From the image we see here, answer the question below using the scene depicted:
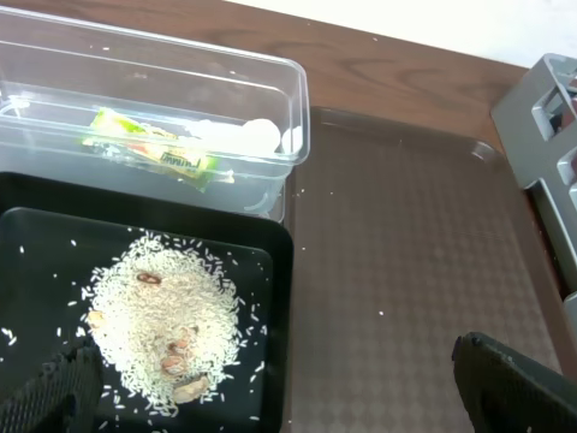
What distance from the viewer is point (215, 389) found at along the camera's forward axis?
0.306 metres

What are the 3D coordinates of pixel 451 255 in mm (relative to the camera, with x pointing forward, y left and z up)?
(432, -178, -43)

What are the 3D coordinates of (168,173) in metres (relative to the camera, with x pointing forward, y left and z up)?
(0.329, 0.102, 0.036)

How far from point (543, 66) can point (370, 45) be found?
9.55 inches

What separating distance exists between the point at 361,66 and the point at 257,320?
1.384 feet

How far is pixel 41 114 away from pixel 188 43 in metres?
0.179

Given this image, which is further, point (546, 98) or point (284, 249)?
point (546, 98)

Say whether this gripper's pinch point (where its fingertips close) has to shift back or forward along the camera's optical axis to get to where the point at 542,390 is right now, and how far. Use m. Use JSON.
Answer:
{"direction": "back", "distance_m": 0.028}

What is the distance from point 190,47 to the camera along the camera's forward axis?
14.77 inches

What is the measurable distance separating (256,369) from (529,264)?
1.102 ft

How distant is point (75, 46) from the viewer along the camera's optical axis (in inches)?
14.67

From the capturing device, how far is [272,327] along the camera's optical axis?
342 millimetres

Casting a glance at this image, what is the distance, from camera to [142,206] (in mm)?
345

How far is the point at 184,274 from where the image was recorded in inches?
13.58

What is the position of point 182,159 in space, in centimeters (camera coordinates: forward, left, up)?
(31.3, 8.6, 4.6)

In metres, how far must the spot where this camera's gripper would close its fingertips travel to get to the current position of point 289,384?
0.217

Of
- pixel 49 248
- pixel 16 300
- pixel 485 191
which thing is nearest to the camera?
pixel 16 300

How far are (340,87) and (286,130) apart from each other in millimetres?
196

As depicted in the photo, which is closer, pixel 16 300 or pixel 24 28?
pixel 16 300

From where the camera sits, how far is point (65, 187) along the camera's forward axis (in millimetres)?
328

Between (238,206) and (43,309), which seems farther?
(238,206)

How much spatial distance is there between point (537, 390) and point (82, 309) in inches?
12.83

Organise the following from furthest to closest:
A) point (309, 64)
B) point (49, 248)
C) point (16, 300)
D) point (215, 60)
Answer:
point (309, 64) → point (215, 60) → point (49, 248) → point (16, 300)

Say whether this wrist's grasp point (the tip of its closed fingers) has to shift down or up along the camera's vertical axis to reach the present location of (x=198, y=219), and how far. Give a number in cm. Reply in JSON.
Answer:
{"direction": "up", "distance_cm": 3.1}

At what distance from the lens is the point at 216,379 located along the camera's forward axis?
31.0 cm

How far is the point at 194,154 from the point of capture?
0.307 m

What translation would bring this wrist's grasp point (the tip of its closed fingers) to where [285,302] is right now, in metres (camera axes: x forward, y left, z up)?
(0.236, -0.001, -0.039)
